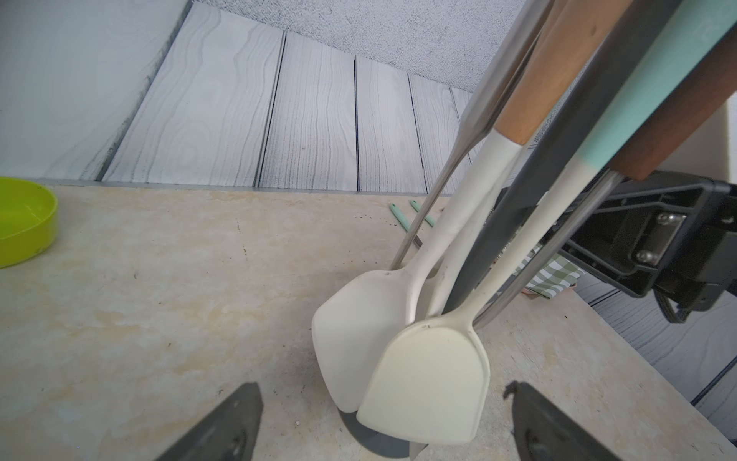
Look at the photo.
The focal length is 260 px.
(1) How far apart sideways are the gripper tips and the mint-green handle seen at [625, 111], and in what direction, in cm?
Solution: 8.8 cm right.
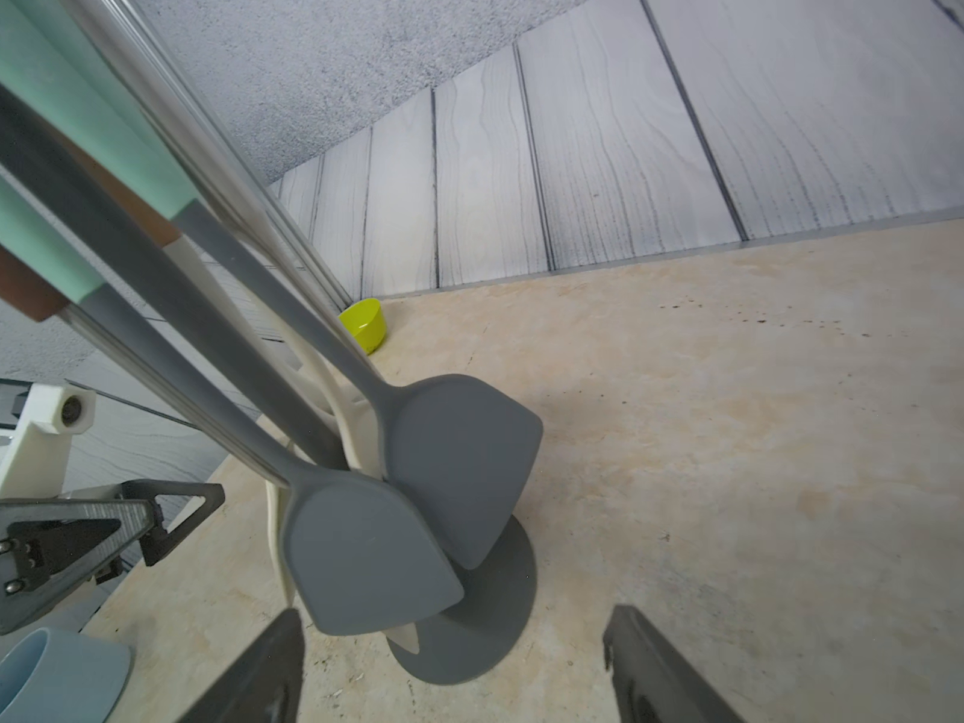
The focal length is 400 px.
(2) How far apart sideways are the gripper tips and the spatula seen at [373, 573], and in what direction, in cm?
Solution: 4.8 cm left.
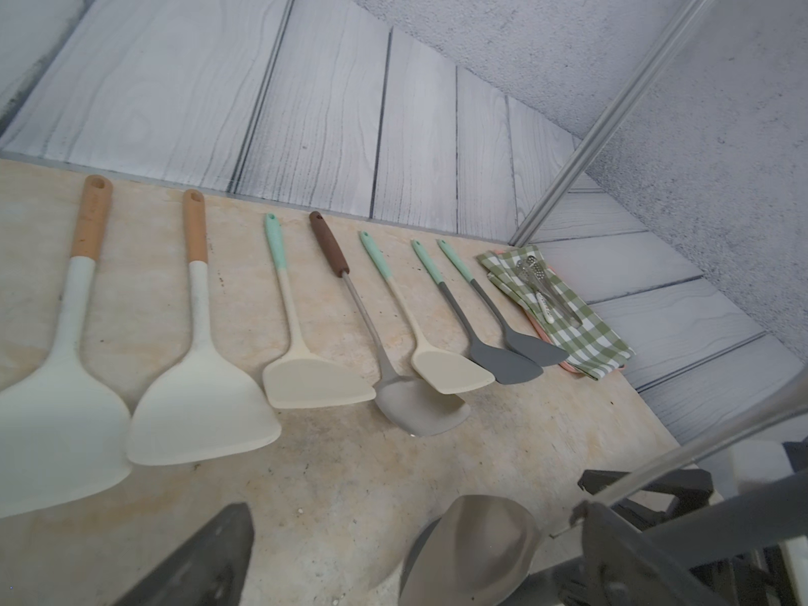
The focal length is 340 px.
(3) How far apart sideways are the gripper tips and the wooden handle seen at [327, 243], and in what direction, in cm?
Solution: 10.6 cm left.
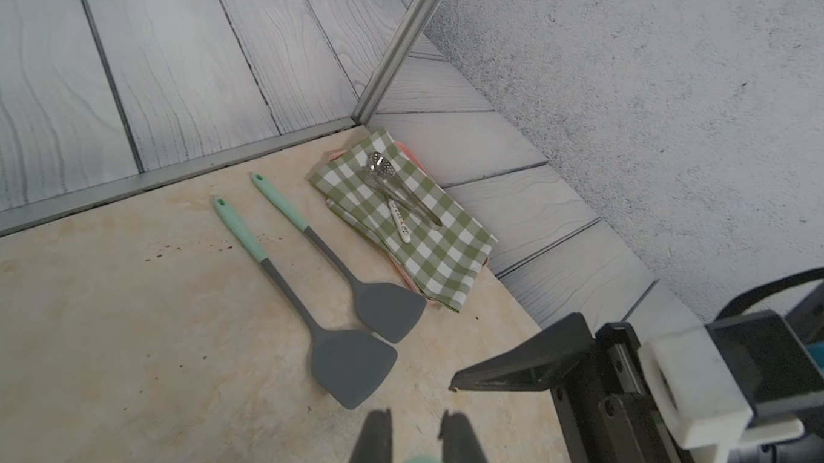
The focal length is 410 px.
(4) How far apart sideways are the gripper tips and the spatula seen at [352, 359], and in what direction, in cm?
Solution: 6.4 cm left.
